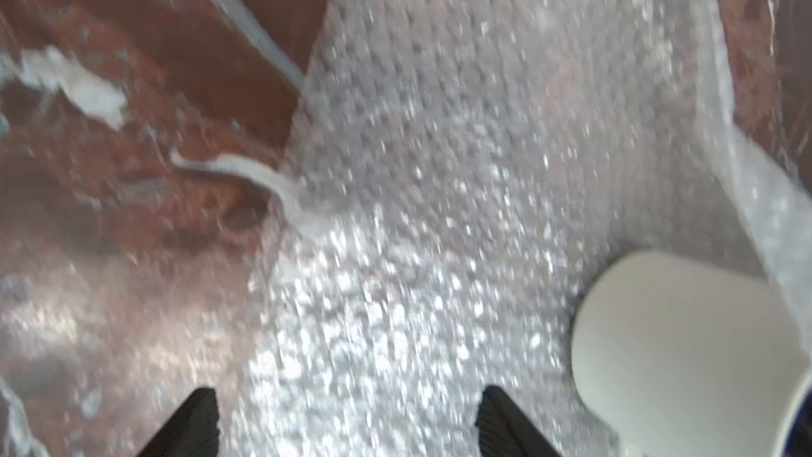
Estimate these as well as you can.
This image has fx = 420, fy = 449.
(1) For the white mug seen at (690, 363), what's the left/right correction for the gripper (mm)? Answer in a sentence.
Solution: The arm's lateral step to align the jaws with the white mug seen at (690, 363) is 133 mm right.
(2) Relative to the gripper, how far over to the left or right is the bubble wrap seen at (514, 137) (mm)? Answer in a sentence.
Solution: In the left-right direction, the bubble wrap seen at (514, 137) is displaced from the claw by 74 mm right.
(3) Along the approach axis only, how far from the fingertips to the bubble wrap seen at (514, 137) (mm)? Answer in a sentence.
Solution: The gripper's remaining advance to be level with the bubble wrap seen at (514, 137) is 109 mm.
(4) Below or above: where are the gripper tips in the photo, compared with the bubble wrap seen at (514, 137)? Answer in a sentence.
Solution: In the photo, the gripper tips are below the bubble wrap seen at (514, 137).
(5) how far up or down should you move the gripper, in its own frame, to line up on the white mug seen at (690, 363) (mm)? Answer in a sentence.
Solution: For the arm to point straight at the white mug seen at (690, 363), its up/down shift in gripper coordinates is 48 mm down.
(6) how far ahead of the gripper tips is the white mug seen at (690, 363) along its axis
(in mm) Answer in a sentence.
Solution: Along where the gripper points, the separation between its tips and the white mug seen at (690, 363) is 51 mm.
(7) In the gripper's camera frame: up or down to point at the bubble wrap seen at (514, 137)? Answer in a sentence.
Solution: To aim directly at the bubble wrap seen at (514, 137), the end effector must shift, in its own camera frame, up.
